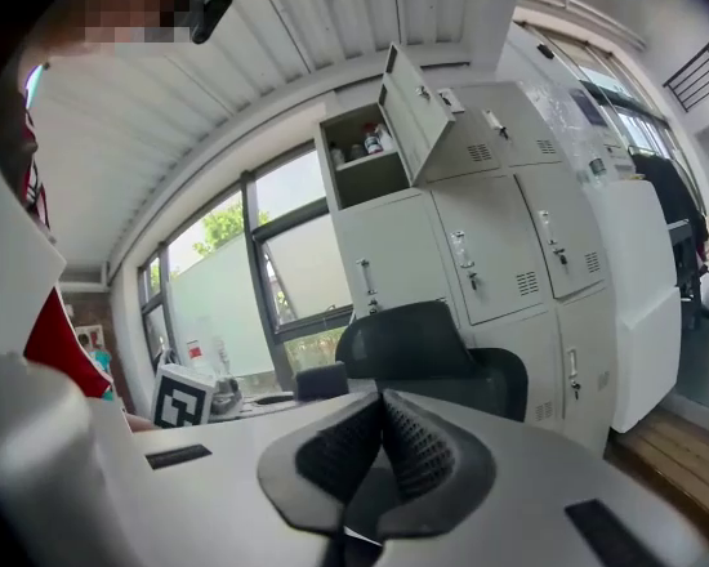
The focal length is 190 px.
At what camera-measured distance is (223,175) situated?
1627 mm

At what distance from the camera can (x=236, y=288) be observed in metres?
1.664

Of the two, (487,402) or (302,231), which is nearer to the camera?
(487,402)

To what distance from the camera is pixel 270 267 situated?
162.5cm

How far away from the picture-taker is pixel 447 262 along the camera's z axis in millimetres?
519

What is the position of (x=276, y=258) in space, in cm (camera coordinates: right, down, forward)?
(-66.0, -21.5, 162.1)

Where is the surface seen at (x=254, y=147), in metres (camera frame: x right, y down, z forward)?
(-0.881, -1.168, 1.448)

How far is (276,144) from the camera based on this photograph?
1499 millimetres

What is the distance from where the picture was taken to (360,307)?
0.584 metres

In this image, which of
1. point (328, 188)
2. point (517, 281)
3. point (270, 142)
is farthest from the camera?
point (270, 142)

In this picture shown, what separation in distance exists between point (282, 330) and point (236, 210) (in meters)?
1.249

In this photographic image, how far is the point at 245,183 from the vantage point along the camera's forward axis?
1.637 meters

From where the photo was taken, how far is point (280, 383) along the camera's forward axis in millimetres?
1421

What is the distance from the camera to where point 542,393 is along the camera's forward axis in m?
0.402

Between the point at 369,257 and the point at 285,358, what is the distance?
1.305 m

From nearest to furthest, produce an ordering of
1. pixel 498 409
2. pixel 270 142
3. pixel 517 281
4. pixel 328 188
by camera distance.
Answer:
pixel 498 409 → pixel 517 281 → pixel 328 188 → pixel 270 142

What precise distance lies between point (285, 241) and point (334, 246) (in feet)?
1.443

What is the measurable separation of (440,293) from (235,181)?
2.187 metres

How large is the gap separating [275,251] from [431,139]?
1.496m

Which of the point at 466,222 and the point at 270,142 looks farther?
the point at 270,142

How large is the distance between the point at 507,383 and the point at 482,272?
31.6 centimetres

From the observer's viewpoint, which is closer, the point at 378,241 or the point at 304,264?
the point at 378,241

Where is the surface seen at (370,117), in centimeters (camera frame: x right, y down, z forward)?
(4.8, -69.2, 68.5)
